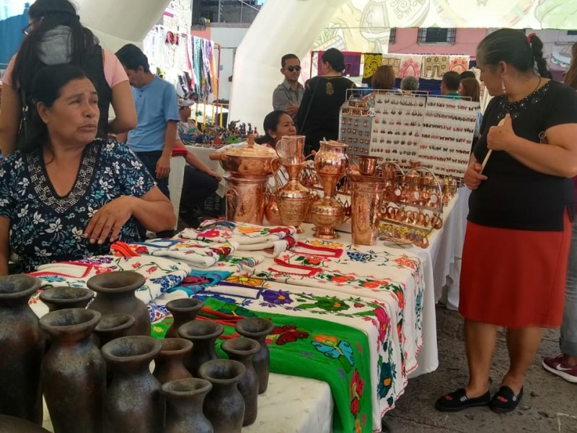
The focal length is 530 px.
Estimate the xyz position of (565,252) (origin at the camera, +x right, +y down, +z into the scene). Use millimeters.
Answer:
(1049, 138, 2004)

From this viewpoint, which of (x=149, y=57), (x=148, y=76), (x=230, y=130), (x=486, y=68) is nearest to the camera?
(x=486, y=68)

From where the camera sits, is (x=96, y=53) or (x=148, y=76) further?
(x=148, y=76)

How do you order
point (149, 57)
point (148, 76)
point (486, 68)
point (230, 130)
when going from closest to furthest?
point (486, 68), point (148, 76), point (230, 130), point (149, 57)

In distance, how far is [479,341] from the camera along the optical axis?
2.21 metres

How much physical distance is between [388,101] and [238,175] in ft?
2.26

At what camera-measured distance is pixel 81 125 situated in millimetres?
1641

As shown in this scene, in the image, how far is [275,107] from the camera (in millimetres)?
4980

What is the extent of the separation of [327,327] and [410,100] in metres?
1.30

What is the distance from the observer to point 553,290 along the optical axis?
202 centimetres

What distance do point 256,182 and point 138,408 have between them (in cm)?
150

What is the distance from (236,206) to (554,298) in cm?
126

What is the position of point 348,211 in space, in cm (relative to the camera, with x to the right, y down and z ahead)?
(24, -2, 207)

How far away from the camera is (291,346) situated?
1053mm

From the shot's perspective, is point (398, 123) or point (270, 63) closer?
point (398, 123)

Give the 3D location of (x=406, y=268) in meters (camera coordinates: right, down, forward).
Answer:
(0.37, 0.16, 1.67)

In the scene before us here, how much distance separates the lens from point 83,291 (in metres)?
0.74

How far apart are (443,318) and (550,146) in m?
1.83

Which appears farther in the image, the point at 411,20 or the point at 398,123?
the point at 411,20

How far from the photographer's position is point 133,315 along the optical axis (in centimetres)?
78

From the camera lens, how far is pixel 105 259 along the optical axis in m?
1.43

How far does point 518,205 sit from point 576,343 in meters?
1.15

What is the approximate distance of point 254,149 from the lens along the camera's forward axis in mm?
2033
